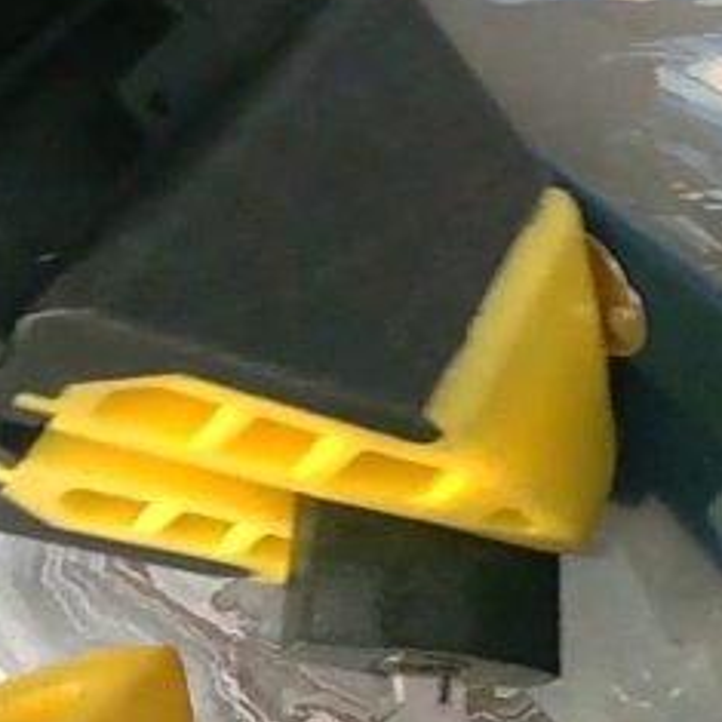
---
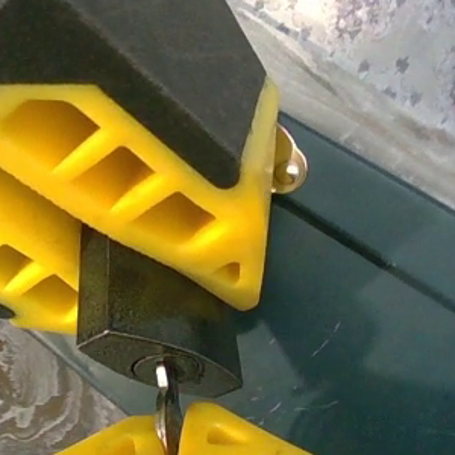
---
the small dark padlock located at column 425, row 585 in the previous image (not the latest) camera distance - 12.9 cm
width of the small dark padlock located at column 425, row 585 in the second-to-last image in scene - 1.3 cm
